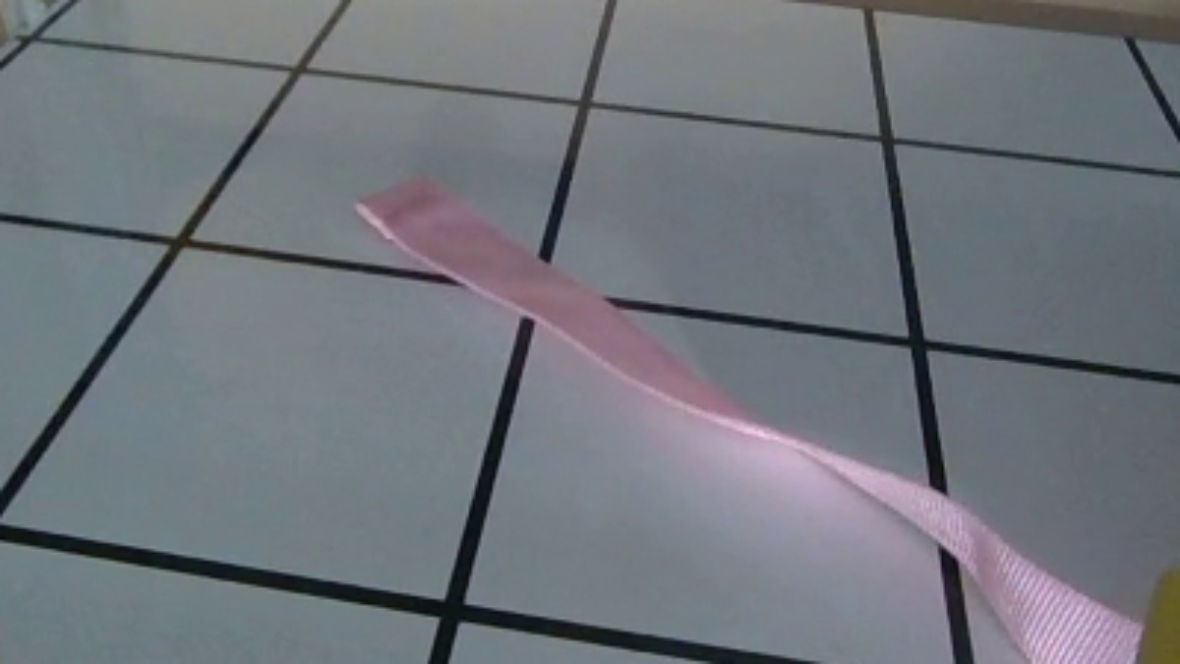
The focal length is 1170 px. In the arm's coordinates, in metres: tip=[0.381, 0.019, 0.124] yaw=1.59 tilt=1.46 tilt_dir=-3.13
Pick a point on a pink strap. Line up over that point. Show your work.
Pink strap: at (1072, 635)
Where the gripper would land: below the image
Error right in the image: about 0.104 m
Error up in the image: about 0.081 m
Image right, in the arm's axes = (cos(yaw), sin(yaw)) = (cos(1.59), sin(1.59)) = (-0.019, 1.000)
Image up, in the arm's axes = (-sin(yaw), cos(yaw)) = (-1.000, -0.019)
Move = error right * image right + error up * image up = 0.104 * (-0.019, 1.000) + 0.081 * (-1.000, -0.019) = (-0.083, 0.102) m
New position = tip + move = (0.381, 0.019) + (-0.083, 0.102) = (0.298, 0.121) m
Length of the move = sqrt((-0.083)^2 + 0.102^2) = 0.132 m
Lined up before the move (within 0.02 m)? 0.132 >= 0.02, so no
